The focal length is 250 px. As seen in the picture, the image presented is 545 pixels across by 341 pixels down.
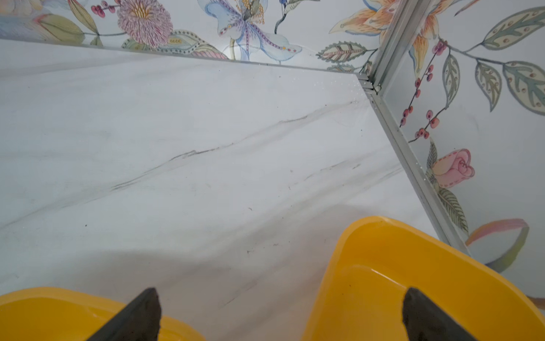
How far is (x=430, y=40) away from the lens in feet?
1.324

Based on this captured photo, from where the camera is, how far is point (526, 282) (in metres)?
0.266

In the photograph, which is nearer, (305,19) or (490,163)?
(490,163)

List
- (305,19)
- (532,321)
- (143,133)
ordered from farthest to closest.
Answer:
(305,19), (143,133), (532,321)

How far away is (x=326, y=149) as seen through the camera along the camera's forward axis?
1.134 ft

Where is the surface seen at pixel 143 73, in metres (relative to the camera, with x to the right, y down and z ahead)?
(-0.204, -0.145, 0.396)

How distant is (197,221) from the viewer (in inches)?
10.13

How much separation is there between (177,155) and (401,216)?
279 mm

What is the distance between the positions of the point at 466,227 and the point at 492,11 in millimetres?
265

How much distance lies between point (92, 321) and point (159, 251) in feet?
0.250

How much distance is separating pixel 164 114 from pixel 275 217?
0.208 metres

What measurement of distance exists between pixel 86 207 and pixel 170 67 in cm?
25.6

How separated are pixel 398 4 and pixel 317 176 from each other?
1.185ft

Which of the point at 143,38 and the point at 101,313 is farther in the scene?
the point at 143,38

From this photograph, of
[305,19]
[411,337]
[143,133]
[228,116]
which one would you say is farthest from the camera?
[305,19]

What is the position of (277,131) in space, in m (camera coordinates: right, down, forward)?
(0.007, -0.054, 0.356)

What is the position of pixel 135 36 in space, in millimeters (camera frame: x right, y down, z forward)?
(-255, -234, 460)

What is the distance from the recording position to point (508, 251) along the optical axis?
11.16 inches

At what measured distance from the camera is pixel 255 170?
30.7 centimetres

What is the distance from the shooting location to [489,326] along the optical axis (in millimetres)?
205

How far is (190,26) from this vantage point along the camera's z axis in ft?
1.501

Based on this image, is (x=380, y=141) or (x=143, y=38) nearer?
(x=380, y=141)

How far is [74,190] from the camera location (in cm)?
26.1
